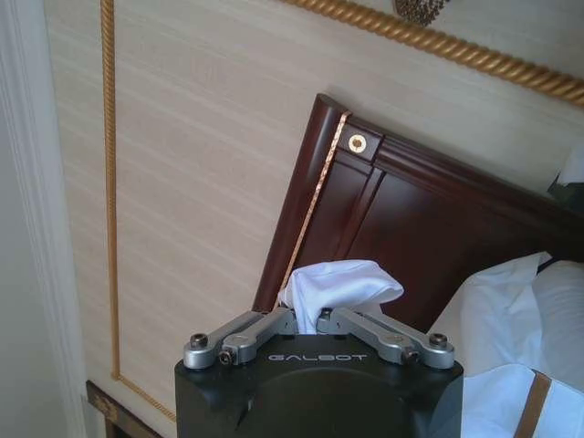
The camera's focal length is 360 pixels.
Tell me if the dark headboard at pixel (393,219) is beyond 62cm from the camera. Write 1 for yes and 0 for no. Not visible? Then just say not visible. 0.
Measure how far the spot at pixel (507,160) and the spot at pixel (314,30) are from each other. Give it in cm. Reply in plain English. The distance is about 30.3cm.
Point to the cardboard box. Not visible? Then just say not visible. not visible
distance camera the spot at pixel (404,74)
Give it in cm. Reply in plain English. 45.4cm or so.
